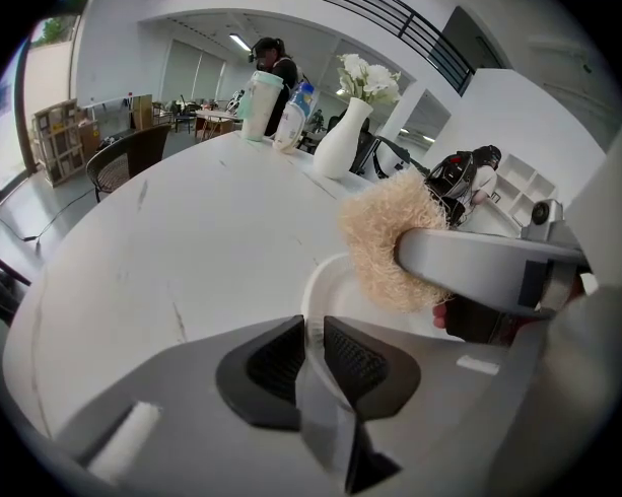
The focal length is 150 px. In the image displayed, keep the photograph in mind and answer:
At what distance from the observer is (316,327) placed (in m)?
0.115

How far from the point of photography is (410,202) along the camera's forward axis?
2.90 inches

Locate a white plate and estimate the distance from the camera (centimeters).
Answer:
(326,286), 13.8 centimeters

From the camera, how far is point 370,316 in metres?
0.138

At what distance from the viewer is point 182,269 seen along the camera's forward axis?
3.92 inches

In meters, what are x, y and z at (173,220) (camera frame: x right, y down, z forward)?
(-0.137, -0.027, 0.121)

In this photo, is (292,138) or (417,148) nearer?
(292,138)

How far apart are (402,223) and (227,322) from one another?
127 millimetres

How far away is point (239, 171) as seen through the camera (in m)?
0.227

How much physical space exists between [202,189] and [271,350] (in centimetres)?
20.1

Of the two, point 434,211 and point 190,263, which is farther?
point 190,263

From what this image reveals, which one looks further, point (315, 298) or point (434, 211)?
point (315, 298)

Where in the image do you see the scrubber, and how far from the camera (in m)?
(386, 240), 0.084 m

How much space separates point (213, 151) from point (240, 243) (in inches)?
10.06

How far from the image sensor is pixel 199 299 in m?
0.093

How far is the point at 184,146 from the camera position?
1.846 m

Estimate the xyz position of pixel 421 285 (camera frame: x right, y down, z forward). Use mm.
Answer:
(67, 23, 80)

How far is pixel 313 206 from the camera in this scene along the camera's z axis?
0.793 feet

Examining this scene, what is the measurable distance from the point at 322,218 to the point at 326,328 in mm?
162

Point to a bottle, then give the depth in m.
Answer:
(264, 107), 0.310 m
